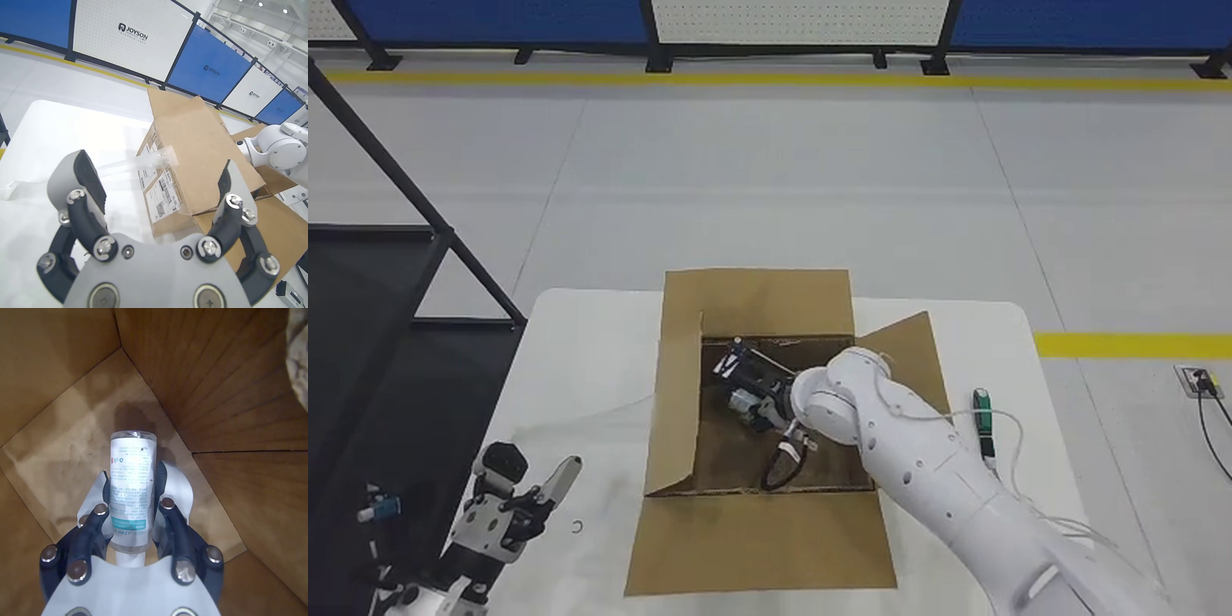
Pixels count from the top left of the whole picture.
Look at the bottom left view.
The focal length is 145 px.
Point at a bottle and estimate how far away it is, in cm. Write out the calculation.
Pixel: (132, 451)
Edges: (130, 554), (134, 430)
Size in the image = sqrt((134 - 130)^2 + (554 - 430)^2) = 124 px
Actual size ≈ 9.1 cm
Distance from the camera = focal length * actual size / size in the image = 145 * 9.1 / 124 = 10.6 cm
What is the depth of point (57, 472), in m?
0.181
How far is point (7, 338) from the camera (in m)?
0.078
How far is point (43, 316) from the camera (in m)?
0.078
